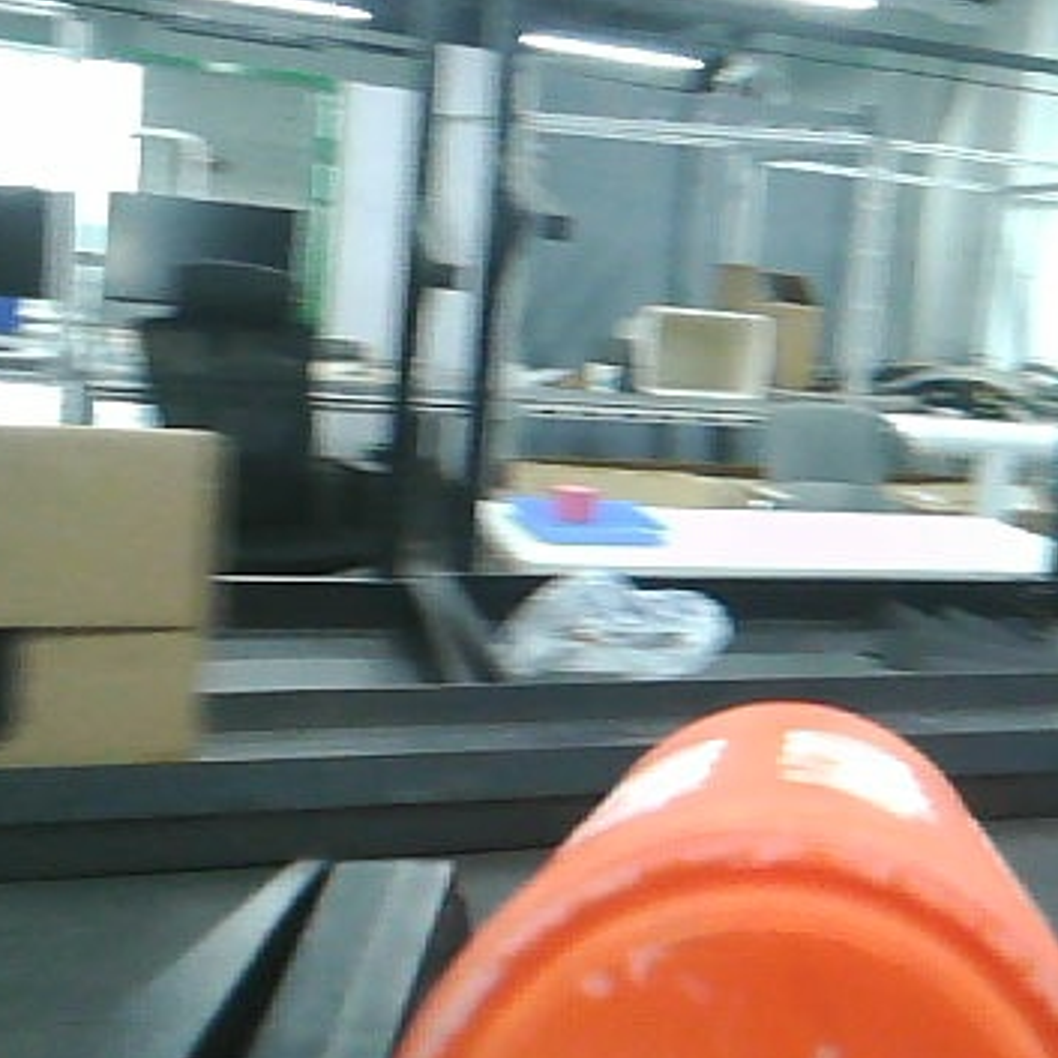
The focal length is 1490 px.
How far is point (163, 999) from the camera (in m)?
0.095
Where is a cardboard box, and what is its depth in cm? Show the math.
Position in the image: (13, 573)
Opposite edges: (19, 430), (19, 765)
Apparent size = 765 - 430 = 335 px
Physical size ≈ 20.3 cm
Distance from the camera = focal length × physical size / apparent size = 1490 × 20.3 / 335 = 90.3 cm
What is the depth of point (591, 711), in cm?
128.5
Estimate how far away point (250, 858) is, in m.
0.946
